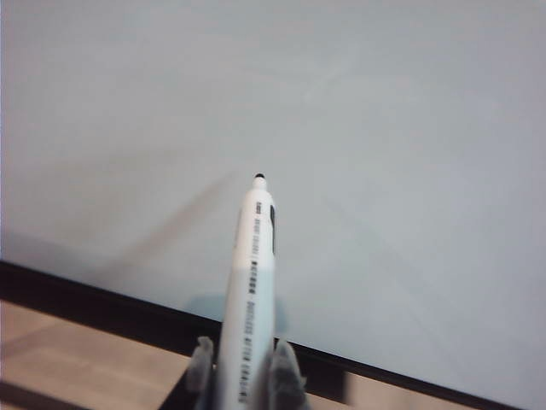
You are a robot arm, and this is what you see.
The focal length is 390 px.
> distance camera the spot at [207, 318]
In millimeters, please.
Close to 345mm.
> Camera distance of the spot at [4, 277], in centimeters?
The spot at [4, 277] sits about 37.3cm away.
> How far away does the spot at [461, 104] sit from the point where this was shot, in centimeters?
Close to 36.9cm.
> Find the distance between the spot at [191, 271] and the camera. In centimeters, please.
34.5cm, roughly.
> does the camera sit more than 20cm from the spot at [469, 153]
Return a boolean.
true
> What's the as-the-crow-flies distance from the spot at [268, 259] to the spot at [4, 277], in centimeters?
Roughly 36.2cm in a straight line.
